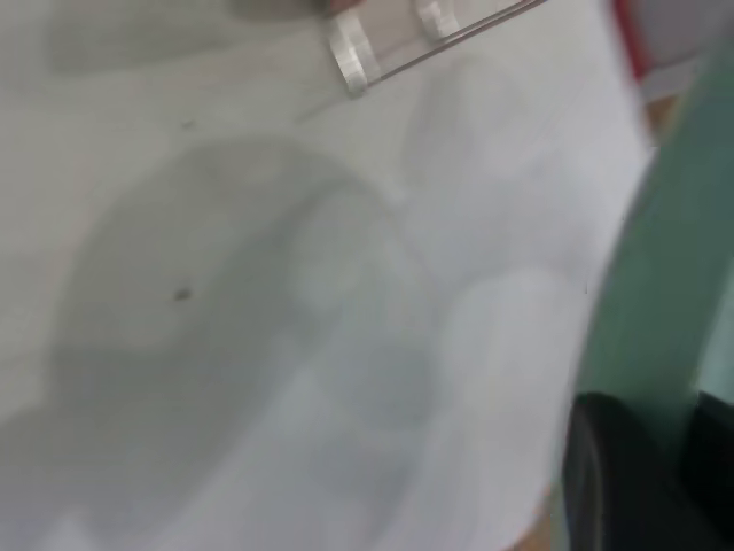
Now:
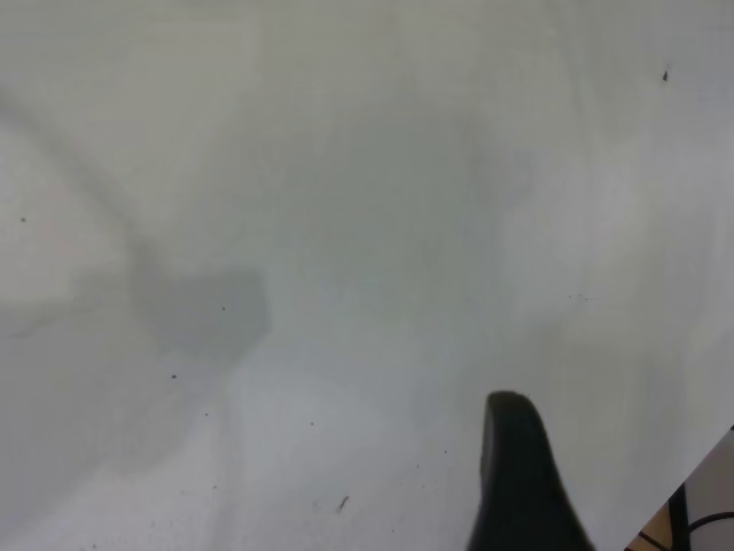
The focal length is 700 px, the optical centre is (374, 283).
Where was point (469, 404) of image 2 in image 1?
out of view
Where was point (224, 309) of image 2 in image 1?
out of view
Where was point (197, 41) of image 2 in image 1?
out of view
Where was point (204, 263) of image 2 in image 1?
out of view
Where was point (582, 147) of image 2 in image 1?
[47, 452]
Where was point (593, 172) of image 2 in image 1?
[89, 469]
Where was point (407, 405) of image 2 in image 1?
out of view
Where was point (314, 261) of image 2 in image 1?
out of view
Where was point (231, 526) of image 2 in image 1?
out of view
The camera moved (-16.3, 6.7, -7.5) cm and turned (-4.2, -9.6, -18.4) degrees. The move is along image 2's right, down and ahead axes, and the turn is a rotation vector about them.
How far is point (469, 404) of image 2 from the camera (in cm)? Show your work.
Same point in image 1: out of view, so can't triangulate
Depth by eye ≈ 29.2 cm
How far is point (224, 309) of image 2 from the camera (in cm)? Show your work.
Same point in image 1: out of view, so can't triangulate
Depth by eye ≈ 21.0 cm
